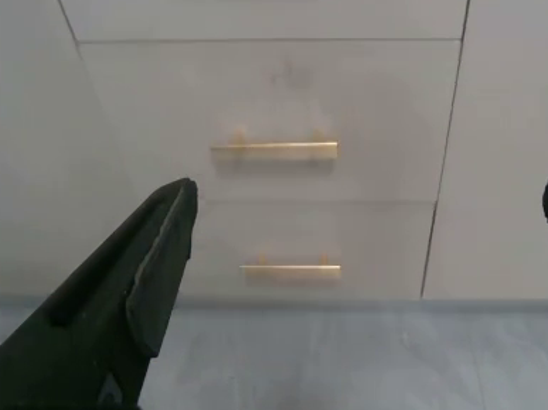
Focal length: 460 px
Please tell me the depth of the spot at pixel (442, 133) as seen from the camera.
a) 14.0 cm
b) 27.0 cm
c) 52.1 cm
c
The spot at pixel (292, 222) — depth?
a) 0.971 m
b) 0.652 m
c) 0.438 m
b
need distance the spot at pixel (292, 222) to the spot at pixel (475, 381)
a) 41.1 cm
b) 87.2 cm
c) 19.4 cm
a
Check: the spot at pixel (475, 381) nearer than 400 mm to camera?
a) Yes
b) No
b
